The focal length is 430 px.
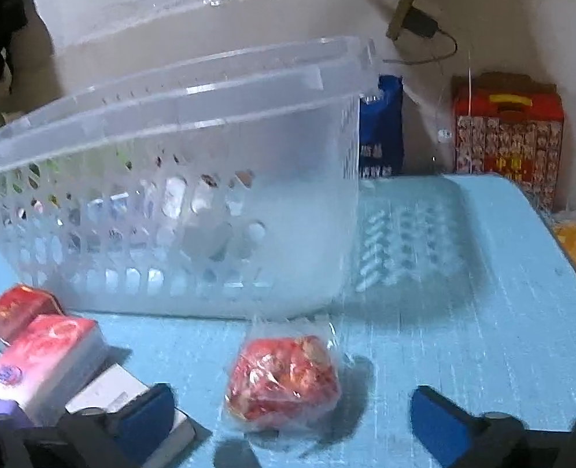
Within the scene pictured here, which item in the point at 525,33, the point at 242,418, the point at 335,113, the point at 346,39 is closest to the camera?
the point at 242,418

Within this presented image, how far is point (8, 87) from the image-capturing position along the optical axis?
3.502ft

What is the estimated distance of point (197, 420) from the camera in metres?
0.175

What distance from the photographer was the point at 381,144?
84.9 centimetres

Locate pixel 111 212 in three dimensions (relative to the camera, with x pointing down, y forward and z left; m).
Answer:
(-0.013, 0.206, 0.089)

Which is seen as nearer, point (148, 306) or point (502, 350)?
point (502, 350)

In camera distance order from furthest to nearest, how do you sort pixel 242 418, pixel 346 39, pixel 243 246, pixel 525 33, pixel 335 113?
1. pixel 525 33
2. pixel 346 39
3. pixel 243 246
4. pixel 335 113
5. pixel 242 418

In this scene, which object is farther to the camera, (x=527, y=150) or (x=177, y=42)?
(x=177, y=42)

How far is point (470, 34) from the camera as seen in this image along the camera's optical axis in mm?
818

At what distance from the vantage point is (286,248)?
20.1cm

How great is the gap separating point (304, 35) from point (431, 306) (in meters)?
0.847

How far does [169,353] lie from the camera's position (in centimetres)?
21.7

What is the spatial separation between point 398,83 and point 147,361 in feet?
2.655

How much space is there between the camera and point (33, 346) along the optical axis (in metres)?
0.195

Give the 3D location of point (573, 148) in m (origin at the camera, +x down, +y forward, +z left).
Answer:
(-0.230, 0.869, -0.689)

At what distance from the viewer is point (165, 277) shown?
22.6cm

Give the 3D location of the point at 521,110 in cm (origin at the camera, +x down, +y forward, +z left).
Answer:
(-28.7, 82.6, -50.9)

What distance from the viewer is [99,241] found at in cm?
22.1

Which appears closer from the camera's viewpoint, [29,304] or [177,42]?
[29,304]

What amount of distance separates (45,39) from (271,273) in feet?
3.988

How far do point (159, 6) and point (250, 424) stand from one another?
1.055 metres

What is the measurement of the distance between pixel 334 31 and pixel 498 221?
752 mm

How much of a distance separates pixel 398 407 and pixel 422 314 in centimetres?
6.2
